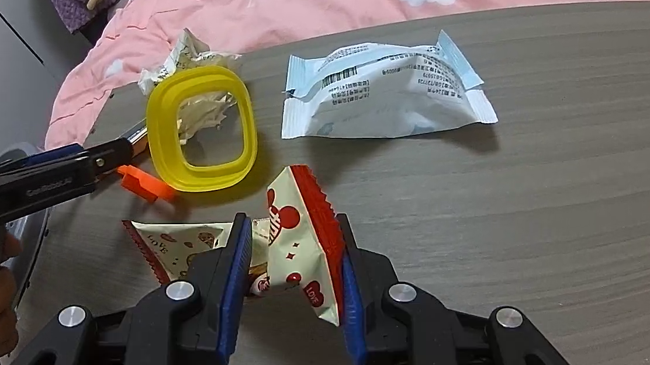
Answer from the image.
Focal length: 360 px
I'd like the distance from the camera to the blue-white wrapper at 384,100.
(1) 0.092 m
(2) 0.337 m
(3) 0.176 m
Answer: (3)
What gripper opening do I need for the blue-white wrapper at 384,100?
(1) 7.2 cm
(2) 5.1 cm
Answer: (2)
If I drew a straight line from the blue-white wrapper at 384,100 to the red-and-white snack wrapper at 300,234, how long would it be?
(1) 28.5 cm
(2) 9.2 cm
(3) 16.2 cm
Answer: (2)
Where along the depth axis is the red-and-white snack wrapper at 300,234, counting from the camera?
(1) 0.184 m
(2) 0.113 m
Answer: (2)
